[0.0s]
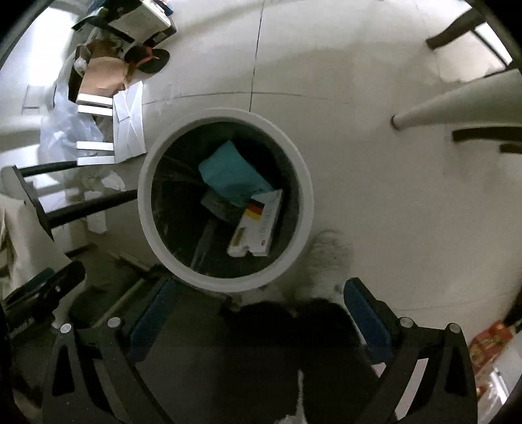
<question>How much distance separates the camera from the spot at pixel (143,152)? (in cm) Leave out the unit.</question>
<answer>46.6</answer>
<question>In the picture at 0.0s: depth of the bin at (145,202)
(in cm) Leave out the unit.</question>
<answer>24.1</answer>
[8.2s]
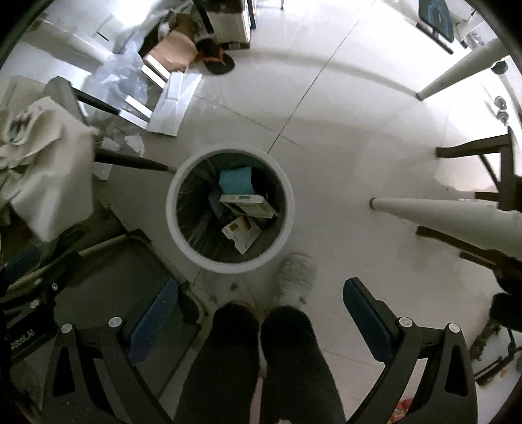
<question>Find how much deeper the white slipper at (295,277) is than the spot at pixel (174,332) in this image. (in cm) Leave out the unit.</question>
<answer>12.7</answer>
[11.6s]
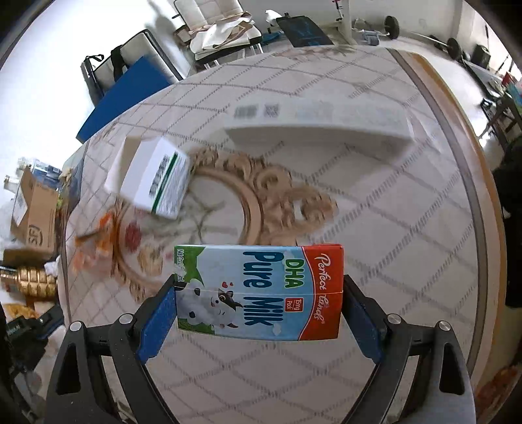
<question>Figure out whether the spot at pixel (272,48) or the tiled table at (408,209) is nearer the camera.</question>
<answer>tiled table at (408,209)</answer>
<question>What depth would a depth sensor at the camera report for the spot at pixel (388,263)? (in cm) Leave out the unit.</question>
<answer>15.9</answer>
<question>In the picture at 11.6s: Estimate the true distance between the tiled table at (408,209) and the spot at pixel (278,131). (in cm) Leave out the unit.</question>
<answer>15.9</answer>
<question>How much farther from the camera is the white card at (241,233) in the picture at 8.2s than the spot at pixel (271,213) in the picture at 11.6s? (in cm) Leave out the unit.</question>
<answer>24.2</answer>
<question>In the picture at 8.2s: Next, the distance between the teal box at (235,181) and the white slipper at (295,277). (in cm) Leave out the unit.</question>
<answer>35.3</answer>
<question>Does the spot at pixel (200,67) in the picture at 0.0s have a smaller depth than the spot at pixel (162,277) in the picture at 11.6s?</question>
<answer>No.</answer>
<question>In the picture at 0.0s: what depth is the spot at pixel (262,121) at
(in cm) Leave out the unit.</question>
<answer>17.8</answer>
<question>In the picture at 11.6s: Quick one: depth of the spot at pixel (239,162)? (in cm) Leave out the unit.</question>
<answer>22.7</answer>
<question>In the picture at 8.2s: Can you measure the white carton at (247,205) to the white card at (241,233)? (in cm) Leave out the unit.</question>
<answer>6.4</answer>
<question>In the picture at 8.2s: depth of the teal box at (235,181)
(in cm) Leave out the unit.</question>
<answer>43.9</answer>
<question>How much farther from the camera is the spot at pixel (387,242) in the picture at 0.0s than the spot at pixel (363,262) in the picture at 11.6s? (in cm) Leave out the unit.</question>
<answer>25.3</answer>
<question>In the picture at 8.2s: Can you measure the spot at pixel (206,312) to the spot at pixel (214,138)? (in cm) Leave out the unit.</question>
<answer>58.2</answer>
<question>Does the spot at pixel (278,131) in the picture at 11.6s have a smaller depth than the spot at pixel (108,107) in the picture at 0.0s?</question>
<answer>Yes.</answer>
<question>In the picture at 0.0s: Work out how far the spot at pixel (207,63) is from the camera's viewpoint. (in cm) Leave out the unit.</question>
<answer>38.4</answer>
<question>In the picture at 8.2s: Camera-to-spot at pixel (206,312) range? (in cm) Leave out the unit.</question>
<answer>64.0</answer>
